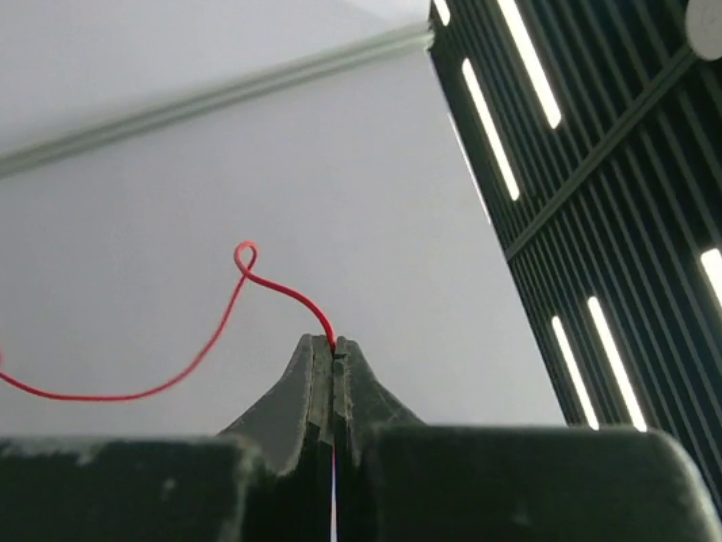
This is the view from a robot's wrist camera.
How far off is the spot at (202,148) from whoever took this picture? Around 0.967m.
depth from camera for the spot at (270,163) Around 0.952m.
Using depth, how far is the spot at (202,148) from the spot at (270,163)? Around 0.131m.
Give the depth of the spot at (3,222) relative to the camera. Around 0.954m.
